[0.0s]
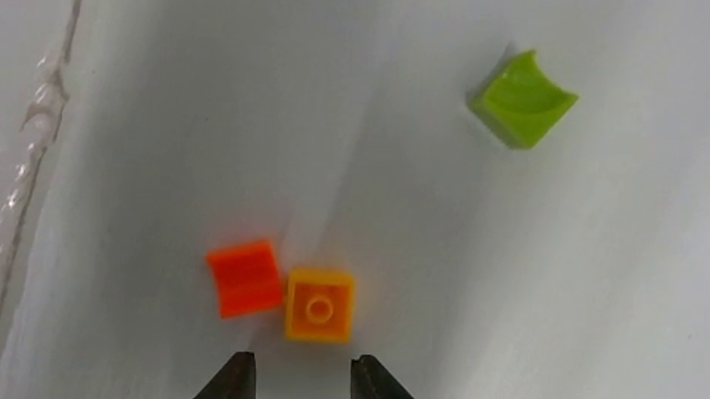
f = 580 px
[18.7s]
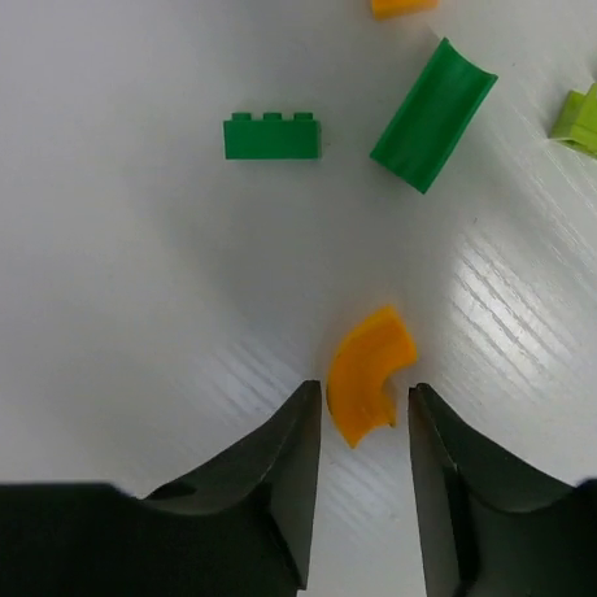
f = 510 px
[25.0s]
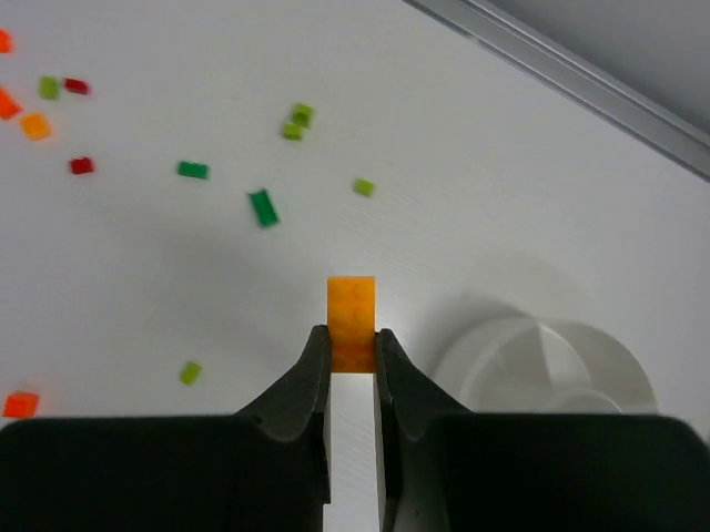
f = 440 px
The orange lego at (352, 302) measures fifteen millimetres across.
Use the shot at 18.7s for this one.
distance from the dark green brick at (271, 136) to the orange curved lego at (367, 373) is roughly seventy millimetres
